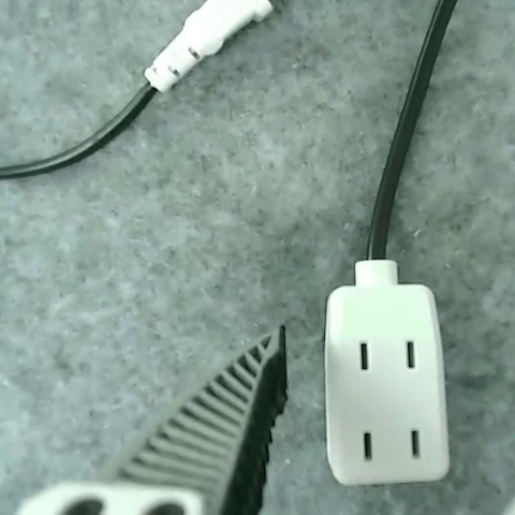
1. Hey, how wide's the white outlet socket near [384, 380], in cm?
It measures about 2.7cm.
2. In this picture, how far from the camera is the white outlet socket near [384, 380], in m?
The white outlet socket near [384, 380] sits about 0.109m away.
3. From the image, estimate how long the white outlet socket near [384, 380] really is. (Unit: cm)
around 4.9cm
